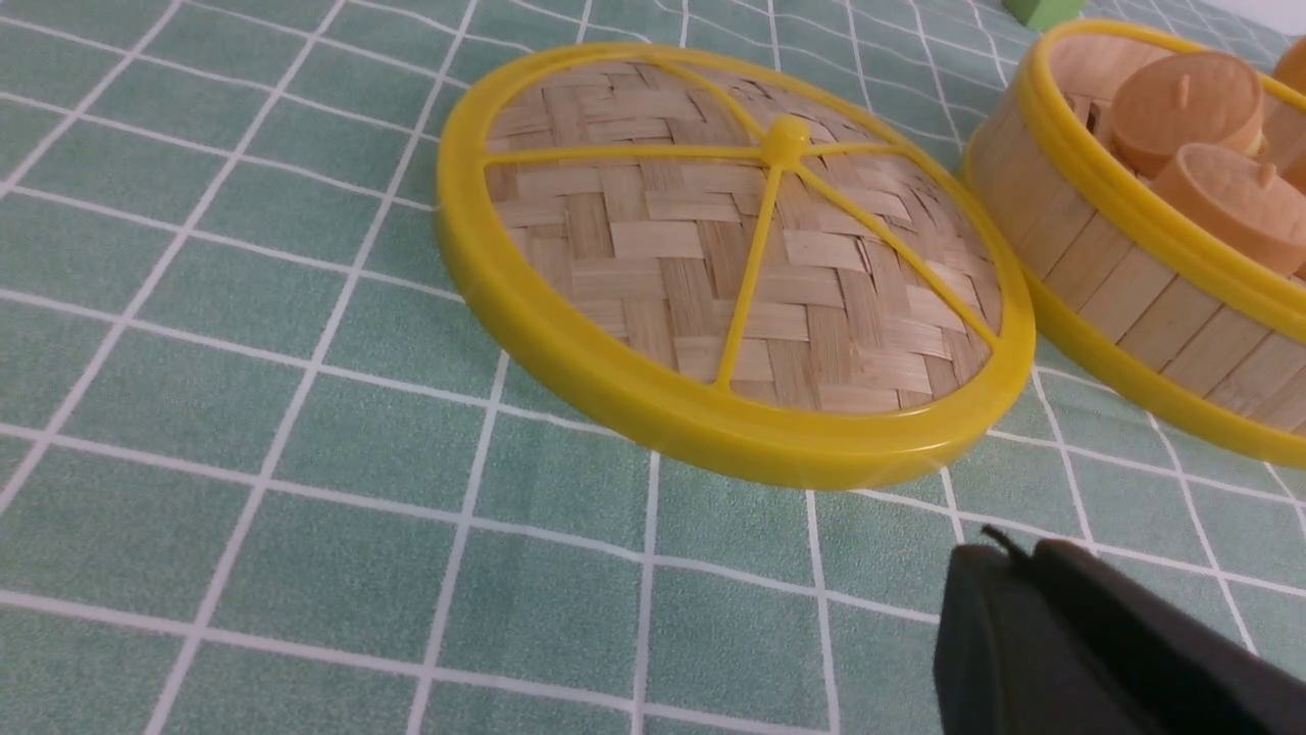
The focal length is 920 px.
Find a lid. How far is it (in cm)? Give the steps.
Location: (735, 255)
Edge pixels: (439, 150), (1025, 384)
Size in pixels = sqrt((1025 - 439)**2 + (384 - 150)**2) = 631 px
True size ~ 20.9 cm
Depth = focal length * true size / size in pixels = 920 * 20.9 / 631 = 30.5 cm
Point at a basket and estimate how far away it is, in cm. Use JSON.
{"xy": [1143, 245], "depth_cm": 32.3}
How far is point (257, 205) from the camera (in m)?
0.281
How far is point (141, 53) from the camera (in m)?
0.313
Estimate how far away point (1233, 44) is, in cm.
70.1
